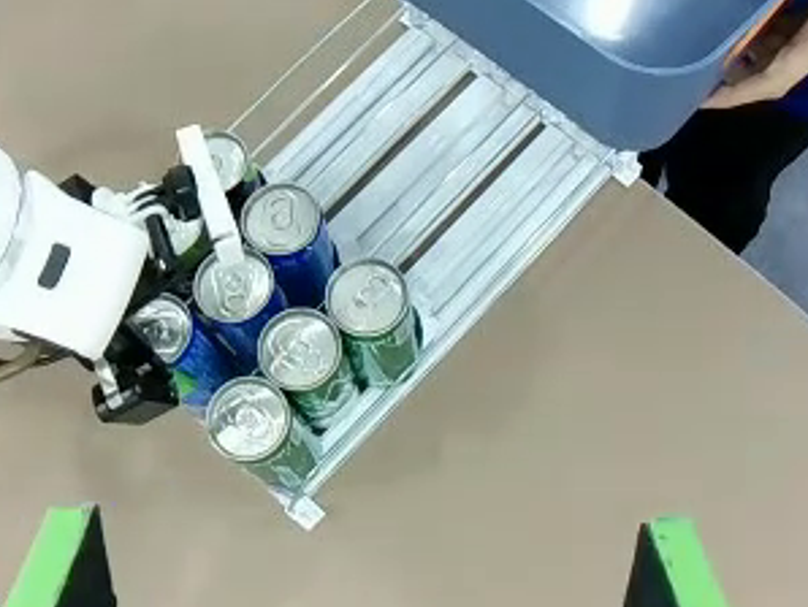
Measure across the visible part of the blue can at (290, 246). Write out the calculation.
Real size ≈ 4.3 cm
Opposite edges: (268, 261), (324, 224)
Size in pixels = √((324 - 268)² + (261 - 224)²) = 67 px
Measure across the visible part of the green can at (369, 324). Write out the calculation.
Real size ≈ 4.6 cm
Opposite edges: (342, 334), (414, 308)
Size in pixels = √((414 - 342)² + (334 - 308)²) = 77 px
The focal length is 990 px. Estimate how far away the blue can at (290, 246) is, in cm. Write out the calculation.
Distance from the camera = focal length × real size / size in pixels = 990 × 4.3 / 67 = 63.5 cm
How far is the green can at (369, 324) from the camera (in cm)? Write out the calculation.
Distance from the camera = focal length × real size / size in pixels = 990 × 4.6 / 77 = 59.1 cm
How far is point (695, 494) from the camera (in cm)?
66.4
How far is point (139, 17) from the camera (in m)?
0.877
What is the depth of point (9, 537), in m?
0.718
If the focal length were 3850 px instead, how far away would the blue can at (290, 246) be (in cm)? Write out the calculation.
Distance from the camera = focal length × real size / size in pixels = 3850 × 4.3 / 67 = 247.1 cm
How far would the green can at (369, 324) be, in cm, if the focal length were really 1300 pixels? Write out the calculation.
Distance from the camera = focal length × real size / size in pixels = 1300 × 4.6 / 77 = 77.7 cm
